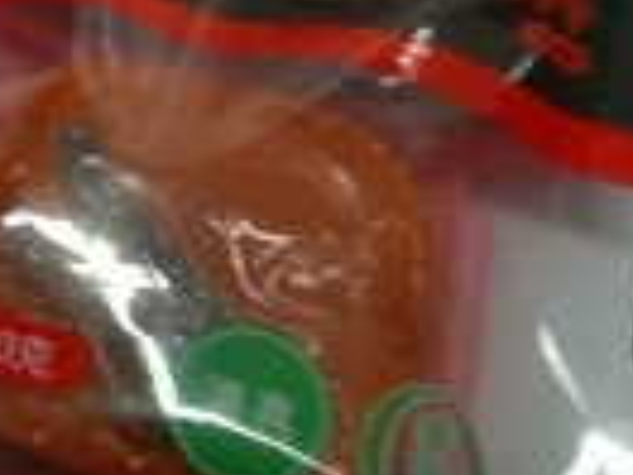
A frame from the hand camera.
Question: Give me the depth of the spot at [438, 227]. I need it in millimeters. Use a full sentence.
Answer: In this image, the depth of the spot at [438, 227] is roughly 143 mm.

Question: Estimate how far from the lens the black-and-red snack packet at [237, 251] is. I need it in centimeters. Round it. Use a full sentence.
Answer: The distance between the lens and the black-and-red snack packet at [237, 251] is 12 cm.

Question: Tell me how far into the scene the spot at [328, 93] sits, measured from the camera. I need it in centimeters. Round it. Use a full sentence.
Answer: The spot at [328, 93] is at a depth of 14 cm.

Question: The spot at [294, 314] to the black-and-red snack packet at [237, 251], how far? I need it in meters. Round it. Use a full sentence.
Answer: The segment joining the spot at [294, 314] and the black-and-red snack packet at [237, 251] has a length of 0.01 m.

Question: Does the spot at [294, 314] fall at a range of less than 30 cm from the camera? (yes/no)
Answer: yes

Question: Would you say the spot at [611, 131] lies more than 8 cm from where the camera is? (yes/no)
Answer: yes

